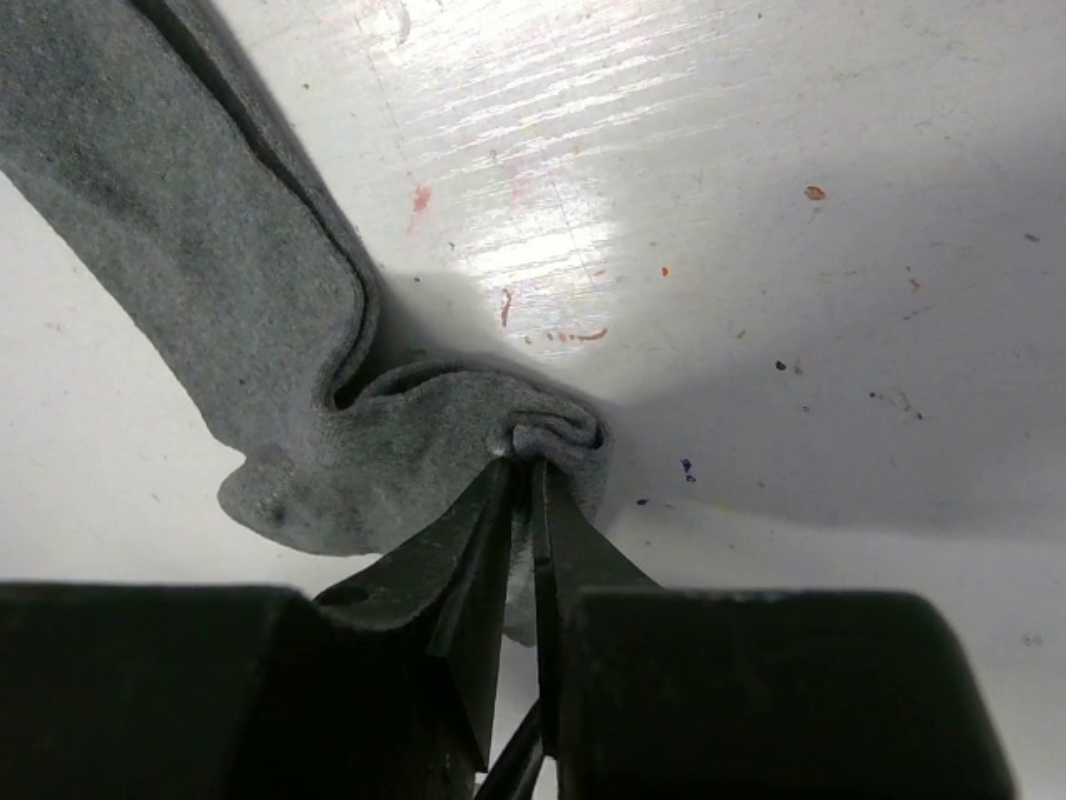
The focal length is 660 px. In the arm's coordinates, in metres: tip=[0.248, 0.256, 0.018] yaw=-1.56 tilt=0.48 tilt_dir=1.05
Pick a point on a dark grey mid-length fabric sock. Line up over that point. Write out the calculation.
Dark grey mid-length fabric sock: pixel (145, 145)
Spot straight below the gripper: (523, 477)
Gap right in the image ≈ -0.095 m
Gap up in the image ≈ 0.064 m
Image right, in the arm's axes = (cos(yaw), sin(yaw)) = (cos(-1.56), sin(-1.56)) = (0.011, -1.000)
Image up, in the arm's axes = (-sin(yaw), cos(yaw)) = (1.000, 0.011)
Move = gap right * image right + gap up * image up = -0.095 * (0.011, -1.000) + 0.064 * (1.000, 0.011) = (0.063, 0.096) m
Target = tip + move = (0.248, 0.256) + (0.063, 0.096) = (0.311, 0.352) m
Distance to move = sqrt(0.063^2 + 0.096^2) = 0.115 m
Lined up already (within 0.02 m)? 0.115 >= 0.02, so no
